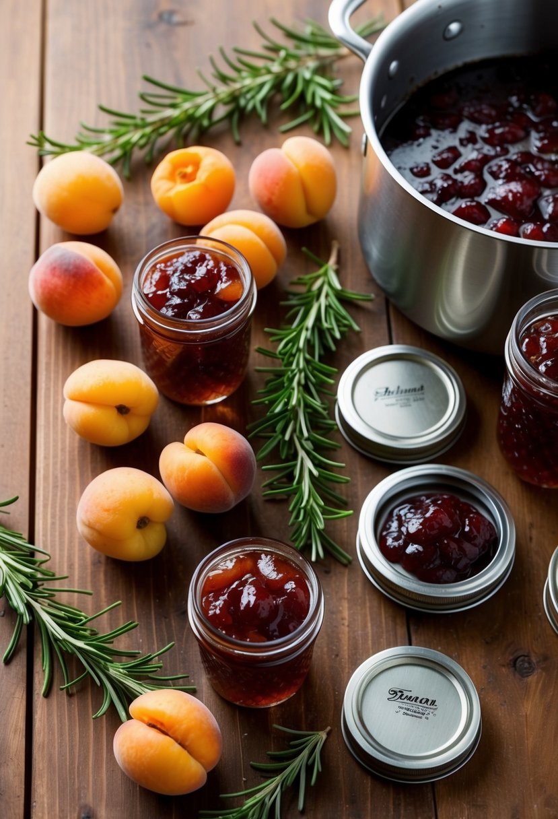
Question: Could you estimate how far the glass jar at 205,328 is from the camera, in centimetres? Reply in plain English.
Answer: The estimated depth of the glass jar at 205,328 from the camera is 76.0 centimetres.

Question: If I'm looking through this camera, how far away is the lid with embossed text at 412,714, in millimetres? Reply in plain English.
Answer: The z-distance from the camera to the lid with embossed text at 412,714 is 721 millimetres.

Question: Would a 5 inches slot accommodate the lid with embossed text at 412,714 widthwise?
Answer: yes

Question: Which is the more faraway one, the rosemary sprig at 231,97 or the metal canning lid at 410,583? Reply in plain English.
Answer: Of the rosemary sprig at 231,97 and the metal canning lid at 410,583, the one with the larger depth is the rosemary sprig.

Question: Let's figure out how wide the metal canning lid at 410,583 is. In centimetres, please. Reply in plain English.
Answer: Width-wise, the metal canning lid at 410,583 comes in at 8.4 centimetres.

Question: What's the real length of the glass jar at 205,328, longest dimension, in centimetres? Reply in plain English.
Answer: Physically, the glass jar at 205,328 is about 9.1 centimetres in length.

